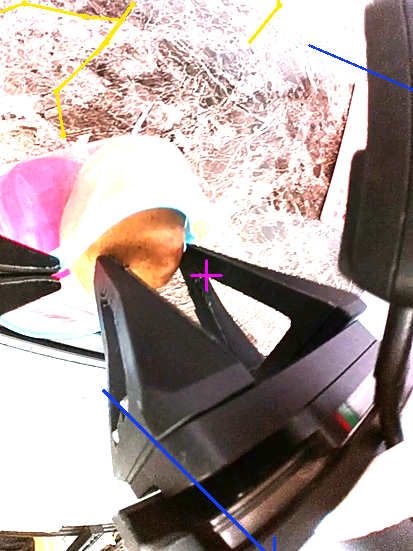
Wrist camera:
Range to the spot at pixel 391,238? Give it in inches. 1.3 inches
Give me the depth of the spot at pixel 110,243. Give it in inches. 4.2 inches
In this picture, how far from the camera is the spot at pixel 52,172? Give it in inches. 5.2 inches
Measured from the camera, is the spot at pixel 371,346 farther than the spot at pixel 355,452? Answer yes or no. Yes
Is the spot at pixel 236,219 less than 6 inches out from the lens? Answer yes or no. No
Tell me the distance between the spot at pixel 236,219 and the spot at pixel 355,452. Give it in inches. 10.1 inches
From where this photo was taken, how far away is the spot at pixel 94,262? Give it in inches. 4.4 inches
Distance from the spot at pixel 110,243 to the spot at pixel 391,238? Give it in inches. 3.8 inches
